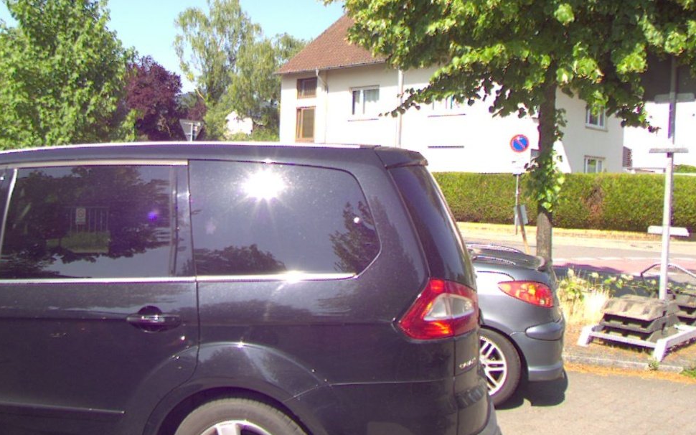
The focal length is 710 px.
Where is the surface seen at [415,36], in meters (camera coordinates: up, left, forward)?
(1.97, -0.72, 8.32)

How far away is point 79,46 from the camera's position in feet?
49.3

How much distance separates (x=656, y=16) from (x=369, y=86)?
26.9 metres

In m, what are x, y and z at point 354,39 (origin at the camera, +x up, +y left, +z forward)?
(2.14, -0.05, 9.01)

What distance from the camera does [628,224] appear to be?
76.9 ft

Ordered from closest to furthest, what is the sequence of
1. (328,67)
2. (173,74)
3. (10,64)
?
1. (10,64)
2. (328,67)
3. (173,74)

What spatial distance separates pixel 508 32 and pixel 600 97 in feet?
4.34

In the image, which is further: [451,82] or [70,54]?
[70,54]

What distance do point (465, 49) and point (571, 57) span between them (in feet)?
3.30

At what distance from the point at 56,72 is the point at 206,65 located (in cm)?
3888

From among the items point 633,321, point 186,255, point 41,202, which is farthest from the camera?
point 633,321

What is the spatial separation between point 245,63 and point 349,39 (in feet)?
143

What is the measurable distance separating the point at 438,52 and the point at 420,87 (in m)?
0.44

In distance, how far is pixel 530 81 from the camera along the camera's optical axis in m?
7.41

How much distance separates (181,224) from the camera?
3.01 metres

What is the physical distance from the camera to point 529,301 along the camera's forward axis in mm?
6110

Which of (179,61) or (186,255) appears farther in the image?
(179,61)

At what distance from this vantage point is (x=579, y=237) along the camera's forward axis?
22881 millimetres

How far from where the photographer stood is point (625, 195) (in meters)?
22.9

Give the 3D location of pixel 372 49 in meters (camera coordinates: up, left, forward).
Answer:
(1.96, -0.27, 8.81)

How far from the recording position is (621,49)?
830 cm

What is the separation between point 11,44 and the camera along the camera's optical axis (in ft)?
52.0

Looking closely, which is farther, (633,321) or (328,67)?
(328,67)
